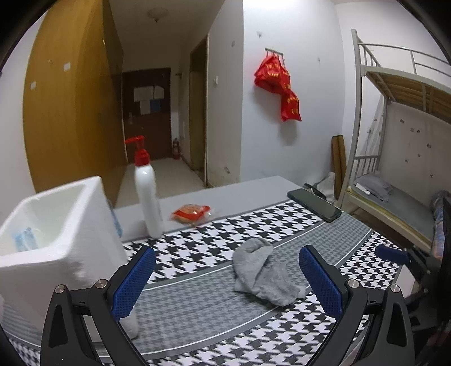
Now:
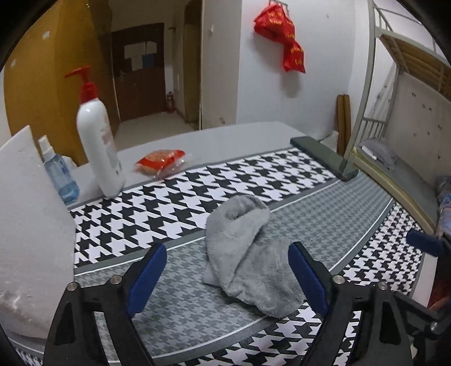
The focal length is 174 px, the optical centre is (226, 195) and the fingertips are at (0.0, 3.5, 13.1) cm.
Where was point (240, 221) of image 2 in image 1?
[254, 254]
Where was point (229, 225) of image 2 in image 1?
[248, 256]
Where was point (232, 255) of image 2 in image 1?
[252, 271]
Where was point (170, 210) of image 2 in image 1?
[205, 248]
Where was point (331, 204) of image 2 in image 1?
[317, 240]
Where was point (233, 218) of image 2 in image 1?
[250, 252]
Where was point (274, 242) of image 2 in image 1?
[276, 264]
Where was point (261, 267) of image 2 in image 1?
[270, 278]
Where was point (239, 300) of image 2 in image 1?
[258, 297]
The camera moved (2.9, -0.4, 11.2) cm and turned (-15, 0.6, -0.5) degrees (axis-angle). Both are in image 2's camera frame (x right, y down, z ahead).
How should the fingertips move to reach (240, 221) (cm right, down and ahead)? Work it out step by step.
Match in image 1: (254, 254)
Lens distortion: too large to triangulate
Depth by eye: about 17.0 cm
Right of the camera = (x - centre x) * depth / focal length = (240 - 226) * 17.0 / 174 = 1.4 cm
Down from the camera = (y - centre y) * depth / focal length = (221 - 195) * 17.0 / 174 = 2.5 cm
Offset = (right, down, depth) - fingertips = (1.4, 2.5, 17.0) - (0.0, 3.5, 13.1) = (1.4, -1.0, 3.9) cm
Between the fingers? no
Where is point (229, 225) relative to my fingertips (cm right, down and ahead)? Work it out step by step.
Match in image 1: (248, 256)
Lens distortion: too large to triangulate
Depth by eye: about 16.7 cm
Right of the camera = (x - centre x) * depth / focal length = (229 - 226) * 16.7 / 174 = 0.3 cm
Down from the camera = (y - centre y) * depth / focal length = (225 - 195) * 16.7 / 174 = 2.9 cm
Offset = (right, down, depth) - fingertips = (0.3, 2.9, 16.7) - (0.0, 3.5, 13.1) = (0.3, -0.6, 3.6) cm
Between the fingers? no
